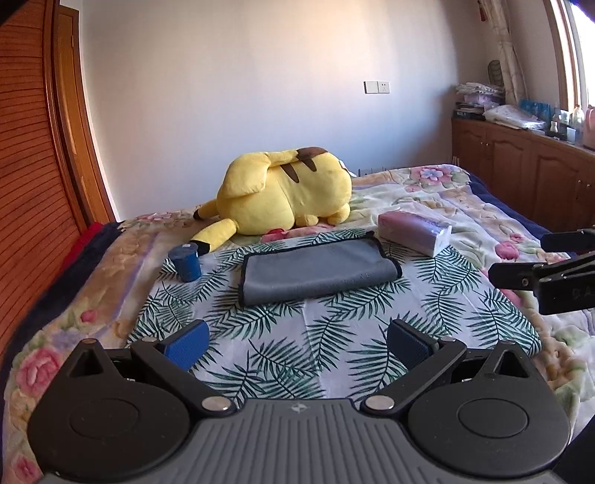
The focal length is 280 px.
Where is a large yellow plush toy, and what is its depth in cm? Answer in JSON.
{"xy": [288, 188], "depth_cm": 73.0}
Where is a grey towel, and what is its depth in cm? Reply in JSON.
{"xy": [312, 271], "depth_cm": 52.2}
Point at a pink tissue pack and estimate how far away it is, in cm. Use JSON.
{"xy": [426, 236], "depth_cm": 52.5}
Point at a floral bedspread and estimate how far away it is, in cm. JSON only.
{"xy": [104, 311], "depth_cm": 48.7}
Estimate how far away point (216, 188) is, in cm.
170.9
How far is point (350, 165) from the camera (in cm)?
172.5
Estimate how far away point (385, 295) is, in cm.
45.5
